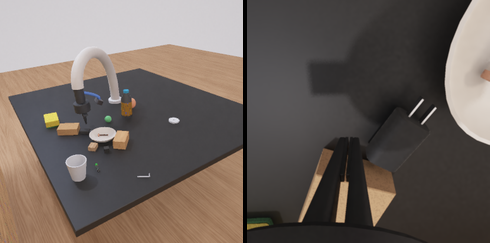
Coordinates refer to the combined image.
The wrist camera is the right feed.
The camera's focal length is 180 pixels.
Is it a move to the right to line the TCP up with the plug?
yes
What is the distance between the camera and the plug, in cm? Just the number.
13.7
